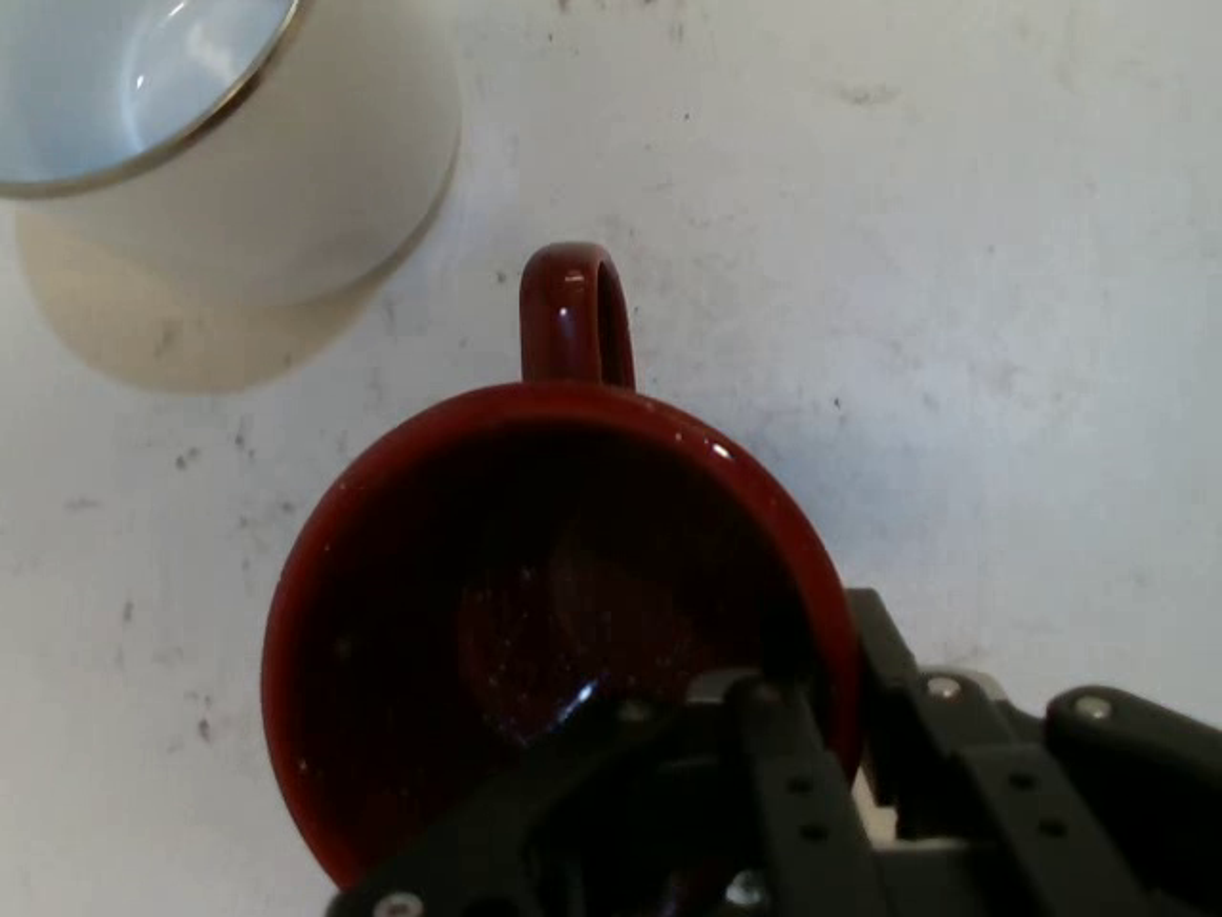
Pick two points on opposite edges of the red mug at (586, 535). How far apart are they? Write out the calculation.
Real size ≈ 7.8 cm
Edges: (272, 606), (782, 491)
Size in the image = √((782 - 272)² + (606 - 491)²) = 523 px
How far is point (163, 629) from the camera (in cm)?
29.4
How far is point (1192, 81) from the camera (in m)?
0.272
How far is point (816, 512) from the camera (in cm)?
27.3
